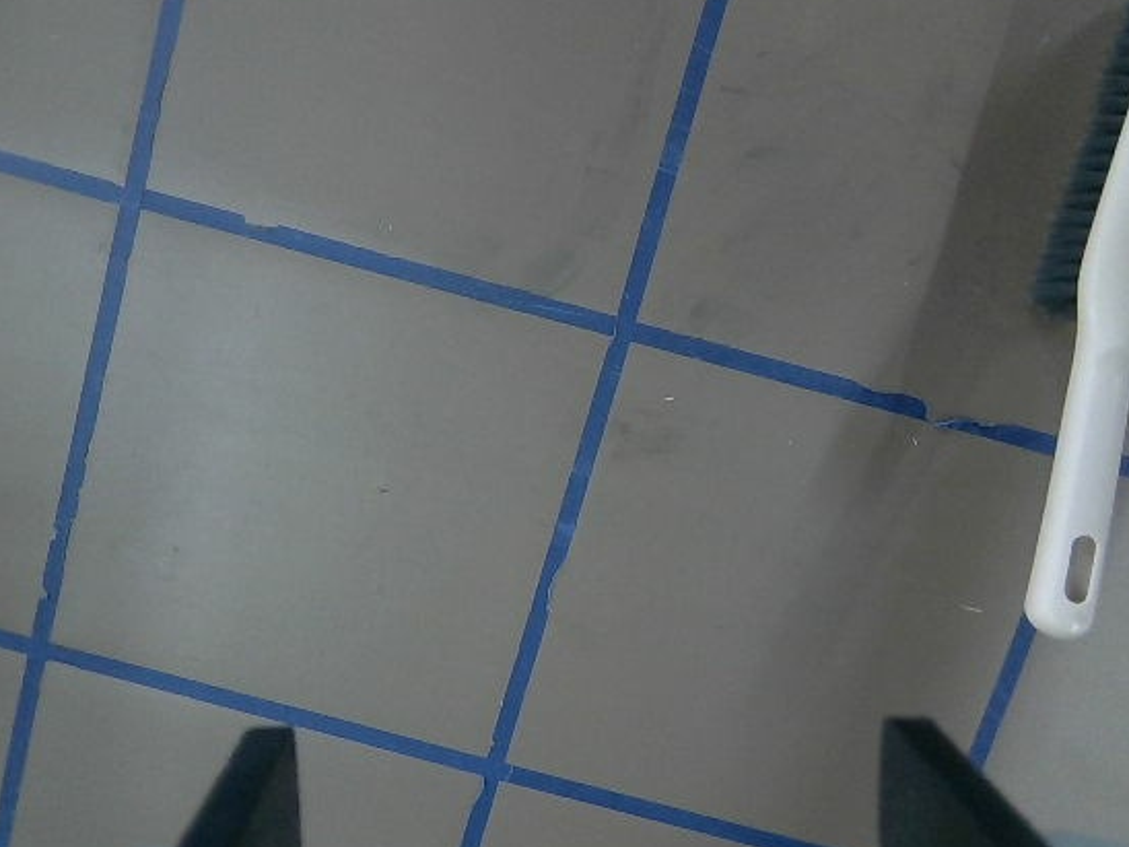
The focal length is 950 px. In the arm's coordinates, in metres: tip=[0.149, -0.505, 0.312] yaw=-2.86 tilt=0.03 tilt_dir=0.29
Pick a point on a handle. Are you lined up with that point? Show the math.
Handle: pixel (1066, 573)
Going straight down, the gripper lands at: (558, 455)
Gap right in the picture: about 0.206 m
Gap up in the picture: about -0.040 m
Picture right, in the arm's axes = (cos(yaw), sin(yaw)) = (cos(-2.86), sin(-2.86)) = (-0.961, -0.278)
Picture up, in the arm's axes = (-sin(yaw), cos(yaw)) = (0.278, -0.961)
Move = gap right * picture right + gap up * picture up = 0.206 * (-0.961, -0.278) + (-0.040) * (0.278, -0.961) = (-0.209, -0.019) m
Goal = tip + move = (0.149, -0.505) + (-0.209, -0.019) = (-0.060, -0.524) m
Distance to move = sqrt((-0.209)^2 + (-0.019)^2) = 0.210 m
Lined up (within 0.02 m)? 0.210 >= 0.02, so no
